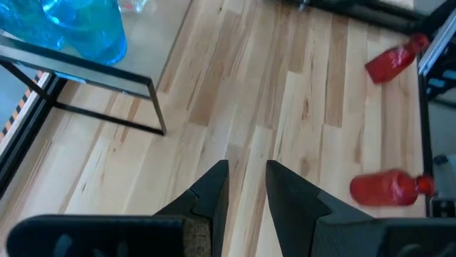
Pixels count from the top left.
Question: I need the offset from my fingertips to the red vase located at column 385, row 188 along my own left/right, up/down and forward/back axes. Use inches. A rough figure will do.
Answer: right 9, down 6 and forward 8

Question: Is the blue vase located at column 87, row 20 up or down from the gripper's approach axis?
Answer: up

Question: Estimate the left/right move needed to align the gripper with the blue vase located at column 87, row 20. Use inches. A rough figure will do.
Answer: left 6

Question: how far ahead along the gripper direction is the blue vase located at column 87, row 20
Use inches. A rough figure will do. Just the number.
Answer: 6

